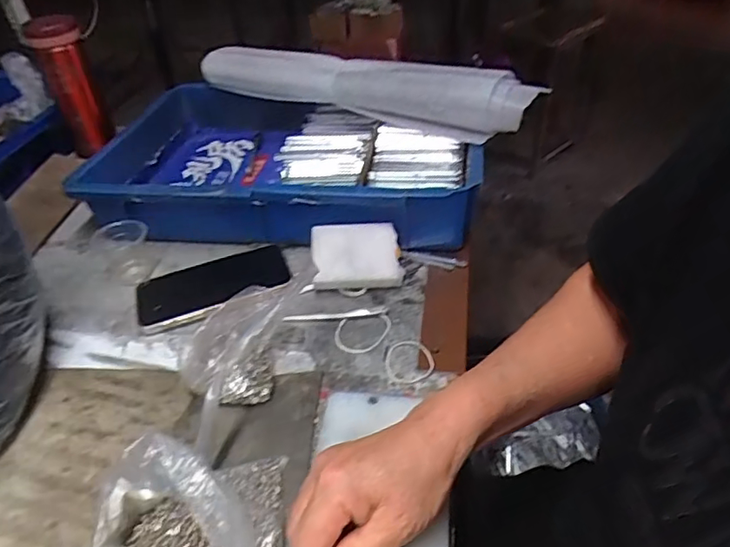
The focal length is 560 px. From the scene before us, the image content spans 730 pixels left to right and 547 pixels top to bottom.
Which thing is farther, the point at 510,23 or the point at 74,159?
the point at 510,23

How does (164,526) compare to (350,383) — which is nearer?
(164,526)

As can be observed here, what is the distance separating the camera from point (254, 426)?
0.420 metres

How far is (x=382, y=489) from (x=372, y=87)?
437 millimetres

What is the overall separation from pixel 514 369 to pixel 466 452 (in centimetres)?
6.4

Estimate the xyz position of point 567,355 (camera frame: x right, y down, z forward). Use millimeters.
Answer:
(129, 53, 359)

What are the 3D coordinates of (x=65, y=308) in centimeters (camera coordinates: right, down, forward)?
(-29.1, 3.4, 54.4)

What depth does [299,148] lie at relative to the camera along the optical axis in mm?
638

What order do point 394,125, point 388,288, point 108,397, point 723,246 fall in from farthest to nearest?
point 394,125 → point 388,288 → point 108,397 → point 723,246

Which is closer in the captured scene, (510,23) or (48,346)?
(48,346)

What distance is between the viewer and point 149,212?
21.96 inches

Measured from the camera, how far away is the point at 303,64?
2.132 ft

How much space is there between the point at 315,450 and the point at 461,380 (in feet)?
0.399

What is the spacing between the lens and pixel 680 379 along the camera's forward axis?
0.813 feet

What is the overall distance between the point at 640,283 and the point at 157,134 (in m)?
0.599

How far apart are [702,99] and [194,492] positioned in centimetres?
192.8

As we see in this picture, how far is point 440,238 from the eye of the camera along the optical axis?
55.4 centimetres

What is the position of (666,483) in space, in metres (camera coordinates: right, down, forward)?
(0.130, 0.090, 0.240)

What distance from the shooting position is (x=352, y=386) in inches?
17.35

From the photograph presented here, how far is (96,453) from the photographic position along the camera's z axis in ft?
1.341

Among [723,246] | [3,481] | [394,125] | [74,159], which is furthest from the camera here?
[74,159]

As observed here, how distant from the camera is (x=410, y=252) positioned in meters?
0.553

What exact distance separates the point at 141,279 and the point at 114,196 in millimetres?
86
